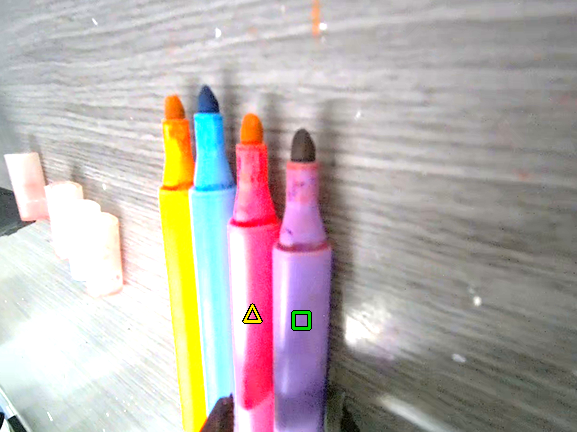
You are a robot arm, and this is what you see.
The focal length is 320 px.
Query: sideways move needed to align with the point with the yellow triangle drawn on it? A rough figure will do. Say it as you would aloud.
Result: eight millimetres left
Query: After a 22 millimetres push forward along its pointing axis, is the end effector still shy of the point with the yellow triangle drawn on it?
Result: no
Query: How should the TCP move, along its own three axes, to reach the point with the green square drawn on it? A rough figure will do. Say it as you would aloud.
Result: six millimetres right, then thirty-two millimetres up, then one millimetre forward
